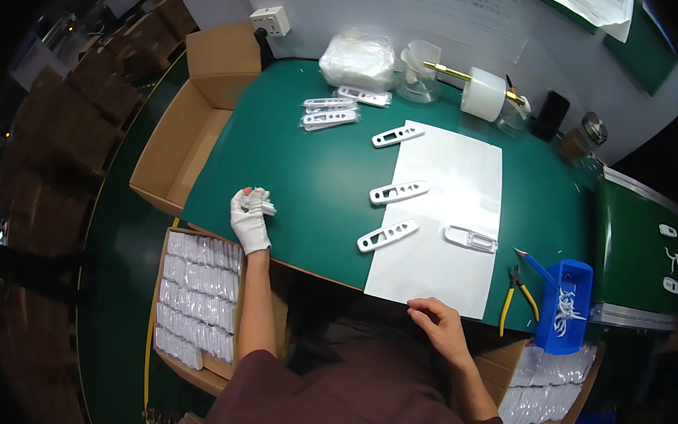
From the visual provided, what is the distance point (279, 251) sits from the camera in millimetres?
492

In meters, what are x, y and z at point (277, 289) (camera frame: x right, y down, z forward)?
(-0.164, 0.201, 0.606)

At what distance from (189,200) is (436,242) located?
0.61 m

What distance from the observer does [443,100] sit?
53.1 cm

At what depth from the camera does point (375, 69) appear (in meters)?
0.50

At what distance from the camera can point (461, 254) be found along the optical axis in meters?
0.42

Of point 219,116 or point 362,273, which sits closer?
point 362,273

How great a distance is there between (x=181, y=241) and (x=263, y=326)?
0.40m

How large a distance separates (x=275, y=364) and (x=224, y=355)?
0.25m

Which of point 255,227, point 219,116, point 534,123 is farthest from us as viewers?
point 219,116

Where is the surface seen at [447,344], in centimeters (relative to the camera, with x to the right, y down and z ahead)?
(17.2, 20.7, 31.5)

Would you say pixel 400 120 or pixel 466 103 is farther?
pixel 400 120

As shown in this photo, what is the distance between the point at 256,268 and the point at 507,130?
2.174 ft

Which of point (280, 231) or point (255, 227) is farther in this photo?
point (280, 231)

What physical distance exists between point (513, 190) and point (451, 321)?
13.26 inches

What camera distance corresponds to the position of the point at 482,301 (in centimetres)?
39.6

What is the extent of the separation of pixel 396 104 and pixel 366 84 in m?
0.10

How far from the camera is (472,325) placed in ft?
1.66

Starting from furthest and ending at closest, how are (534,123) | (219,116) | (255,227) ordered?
(219,116) → (534,123) → (255,227)

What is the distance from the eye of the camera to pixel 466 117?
0.51 meters

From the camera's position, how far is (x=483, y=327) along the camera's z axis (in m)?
0.48

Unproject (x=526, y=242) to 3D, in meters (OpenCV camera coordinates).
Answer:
(0.412, 0.060, 0.418)

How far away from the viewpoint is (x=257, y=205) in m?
0.43
